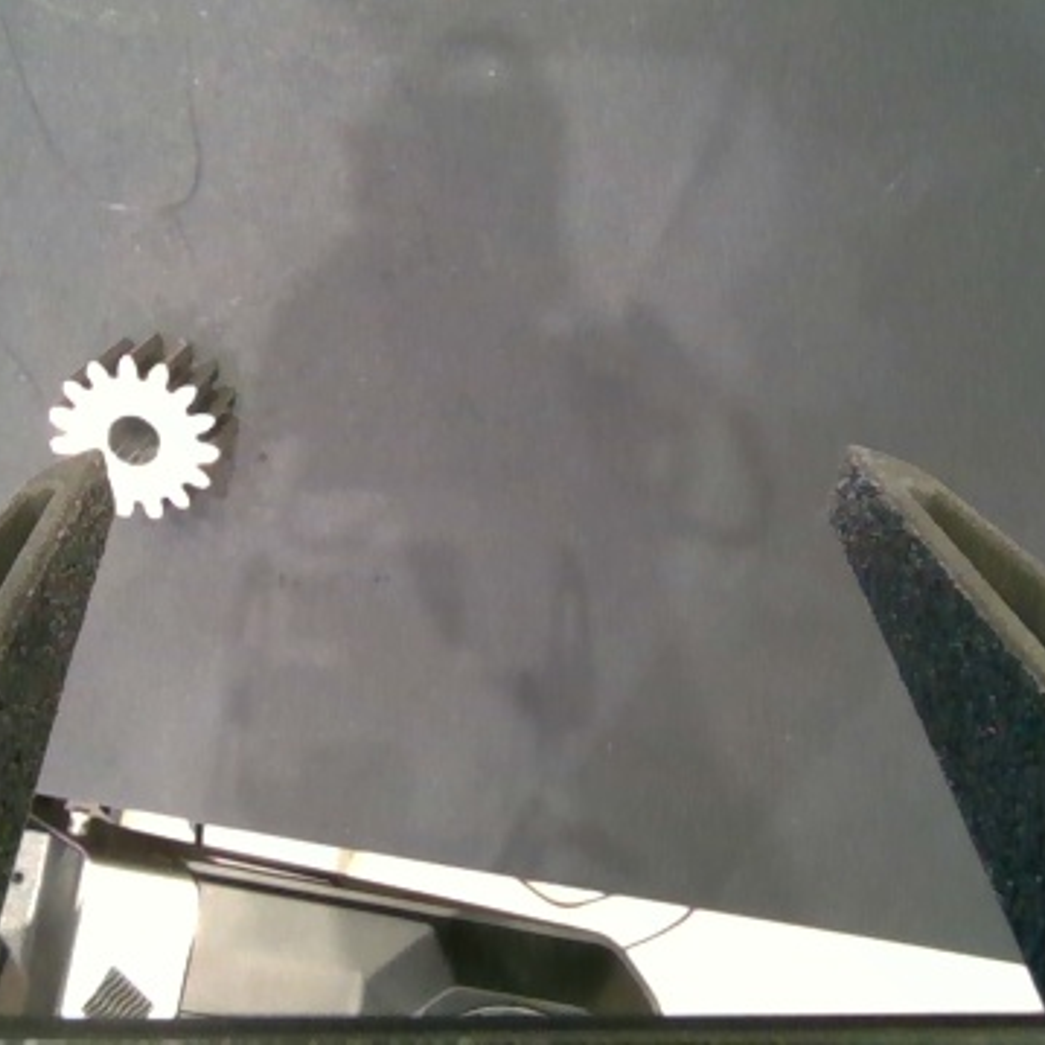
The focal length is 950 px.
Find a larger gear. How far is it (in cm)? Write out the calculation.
Position in the image: (144, 414)
Endpoints: (89, 366), (211, 482)
Size in pixels = √((211 − 89)² + (482 − 366)²) = 168 px
Physical size ≈ 4.9 cm
Depth = focal length × physical size / size in pixels = 950 × 4.9 / 168 = 27.7 cm
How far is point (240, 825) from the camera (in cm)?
37.6
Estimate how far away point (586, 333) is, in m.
0.29
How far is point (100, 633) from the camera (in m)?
0.34
